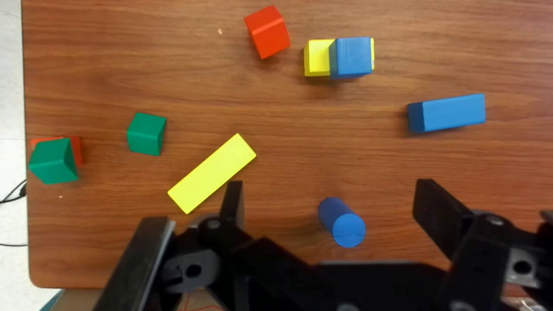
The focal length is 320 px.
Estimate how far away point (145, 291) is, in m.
0.08
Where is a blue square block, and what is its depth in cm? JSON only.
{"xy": [354, 56], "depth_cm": 26.8}
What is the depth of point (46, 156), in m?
0.28
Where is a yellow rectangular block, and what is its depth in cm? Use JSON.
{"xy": [317, 57], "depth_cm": 29.7}
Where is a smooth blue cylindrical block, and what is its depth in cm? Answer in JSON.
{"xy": [342, 223], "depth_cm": 29.0}
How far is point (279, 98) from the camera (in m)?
0.33
